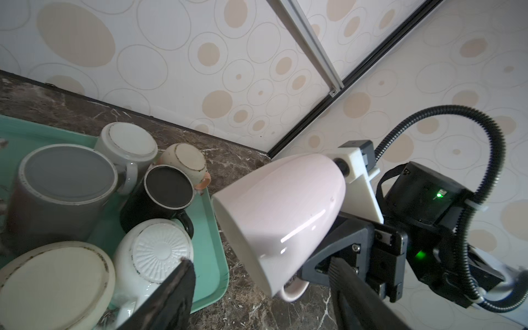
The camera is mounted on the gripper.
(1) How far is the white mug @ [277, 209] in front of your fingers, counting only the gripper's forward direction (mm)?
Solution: Approx. 34 mm
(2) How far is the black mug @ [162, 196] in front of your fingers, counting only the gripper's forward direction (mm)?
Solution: Approx. 166 mm
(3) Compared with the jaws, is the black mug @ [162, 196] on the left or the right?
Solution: Left
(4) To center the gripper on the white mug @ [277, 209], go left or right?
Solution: Right
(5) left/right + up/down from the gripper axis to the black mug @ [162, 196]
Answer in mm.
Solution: Left by 144 mm and down by 74 mm
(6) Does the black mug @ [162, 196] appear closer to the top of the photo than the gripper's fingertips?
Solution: Yes
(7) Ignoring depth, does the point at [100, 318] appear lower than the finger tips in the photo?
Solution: Yes
